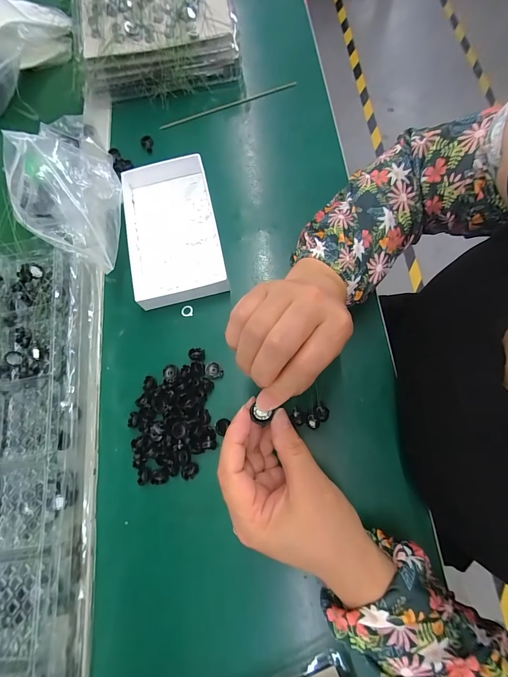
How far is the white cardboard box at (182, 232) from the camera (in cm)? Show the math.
Opposite edges: (154, 163), (184, 302)
True span ~ 16.4 cm
Apparent span = sqrt((184 - 154)**2 + (302 - 163)**2) = 142 px
Focal length ~ 320 px
Distance from the camera = focal length * true span / apparent span = 320 * 16.4 / 142 = 37.0 cm
